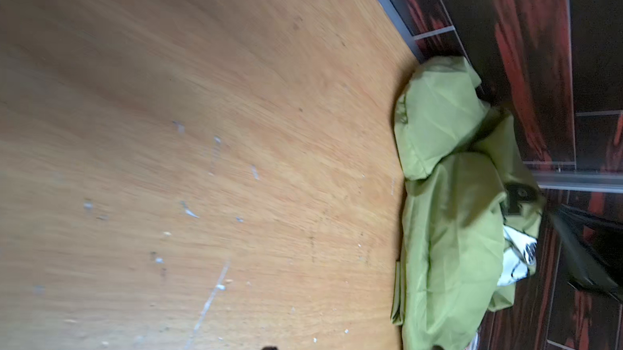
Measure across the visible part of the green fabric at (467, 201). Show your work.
True size ≈ 36.7 cm
Edges: (465, 347), (470, 68)
Apparent size = √((470 - 465)² + (347 - 68)²) = 279 px
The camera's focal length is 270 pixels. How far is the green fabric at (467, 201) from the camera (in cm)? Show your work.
Depth = focal length × true size / apparent size = 270 × 36.7 / 279 = 35.5 cm
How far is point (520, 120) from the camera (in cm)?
48.0
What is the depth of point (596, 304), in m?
0.572
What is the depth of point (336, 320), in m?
0.285
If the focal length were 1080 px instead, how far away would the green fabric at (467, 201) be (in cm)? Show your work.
Depth = focal length × true size / apparent size = 1080 × 36.7 / 279 = 142.1 cm
